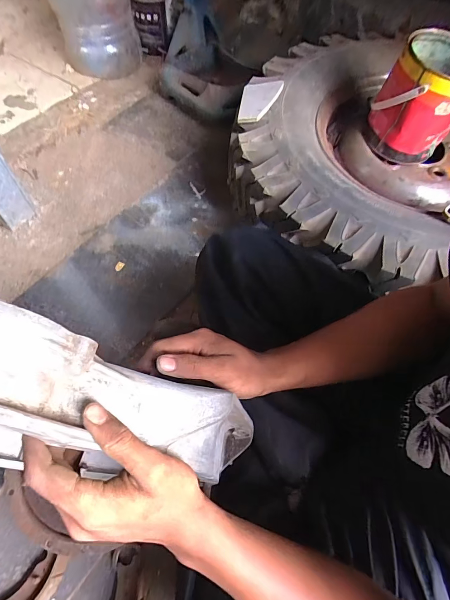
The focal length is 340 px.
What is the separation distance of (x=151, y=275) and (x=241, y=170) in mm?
289

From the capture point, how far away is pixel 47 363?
0.22 metres

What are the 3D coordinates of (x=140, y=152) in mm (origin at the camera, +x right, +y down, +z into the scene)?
(-246, -420, 1026)

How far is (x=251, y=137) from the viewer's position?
0.69 metres

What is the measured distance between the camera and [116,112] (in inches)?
43.90

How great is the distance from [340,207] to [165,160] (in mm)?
577

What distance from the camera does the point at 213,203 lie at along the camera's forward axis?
34.71 inches

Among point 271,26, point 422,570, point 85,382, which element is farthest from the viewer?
point 271,26

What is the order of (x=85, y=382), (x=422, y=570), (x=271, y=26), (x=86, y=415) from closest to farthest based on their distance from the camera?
(x=86, y=415), (x=85, y=382), (x=422, y=570), (x=271, y=26)

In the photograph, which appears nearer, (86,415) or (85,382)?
(86,415)

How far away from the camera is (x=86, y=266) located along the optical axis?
0.78m

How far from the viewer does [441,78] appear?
1.843ft

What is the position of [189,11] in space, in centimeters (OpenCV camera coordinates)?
(-10.6, -86.3, 111.8)

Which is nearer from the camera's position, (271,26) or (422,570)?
(422,570)

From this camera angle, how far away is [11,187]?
31.01 inches

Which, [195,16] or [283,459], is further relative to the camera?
[195,16]

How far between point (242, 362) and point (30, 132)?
3.538 feet

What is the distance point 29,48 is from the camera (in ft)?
4.15

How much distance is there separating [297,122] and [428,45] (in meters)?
0.24

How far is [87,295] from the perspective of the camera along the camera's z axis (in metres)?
0.74

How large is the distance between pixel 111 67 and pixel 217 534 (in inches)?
54.09

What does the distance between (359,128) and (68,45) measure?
1.01 m

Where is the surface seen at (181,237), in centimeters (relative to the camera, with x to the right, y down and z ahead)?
(-10.2, -14.3, 81.6)
